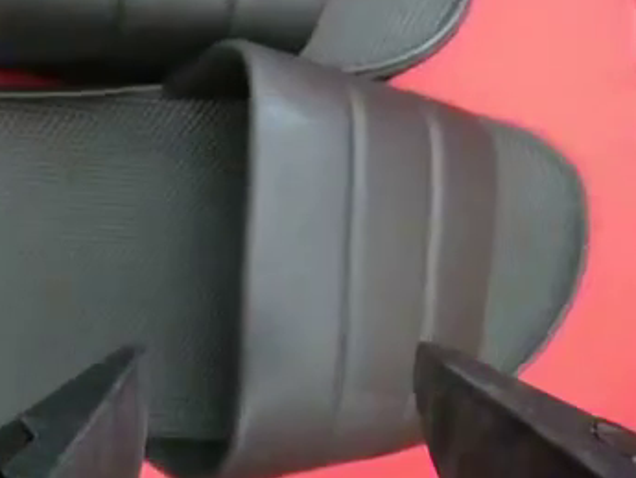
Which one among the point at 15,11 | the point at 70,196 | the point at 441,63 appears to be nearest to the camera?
the point at 15,11

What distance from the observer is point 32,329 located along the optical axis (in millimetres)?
154

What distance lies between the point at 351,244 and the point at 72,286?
0.253 ft

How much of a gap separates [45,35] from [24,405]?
0.321 feet

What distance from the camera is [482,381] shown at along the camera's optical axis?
92mm

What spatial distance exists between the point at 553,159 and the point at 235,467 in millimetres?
159

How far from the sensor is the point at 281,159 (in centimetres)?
14.0

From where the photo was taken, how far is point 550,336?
23.4cm

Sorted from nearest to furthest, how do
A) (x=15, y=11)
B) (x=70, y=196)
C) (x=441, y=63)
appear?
(x=15, y=11) → (x=70, y=196) → (x=441, y=63)

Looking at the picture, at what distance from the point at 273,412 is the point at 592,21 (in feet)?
0.675

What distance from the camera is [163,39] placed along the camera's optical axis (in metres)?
0.143

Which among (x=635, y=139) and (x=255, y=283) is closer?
(x=255, y=283)

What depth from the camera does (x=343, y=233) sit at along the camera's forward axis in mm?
149

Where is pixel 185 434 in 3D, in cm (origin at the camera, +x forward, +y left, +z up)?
(16.9, 3.9, -5.7)

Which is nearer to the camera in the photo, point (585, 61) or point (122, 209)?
point (122, 209)

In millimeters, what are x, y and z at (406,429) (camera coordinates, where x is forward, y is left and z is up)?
(170, -24, -53)

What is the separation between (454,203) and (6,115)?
0.125m

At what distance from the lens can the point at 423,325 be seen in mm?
168

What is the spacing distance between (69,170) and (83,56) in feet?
0.103

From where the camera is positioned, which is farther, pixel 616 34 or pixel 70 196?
pixel 616 34

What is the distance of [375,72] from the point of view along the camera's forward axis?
19.2 centimetres

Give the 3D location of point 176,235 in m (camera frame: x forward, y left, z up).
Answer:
(0.169, 0.041, 0.001)

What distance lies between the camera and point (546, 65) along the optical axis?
24.6cm
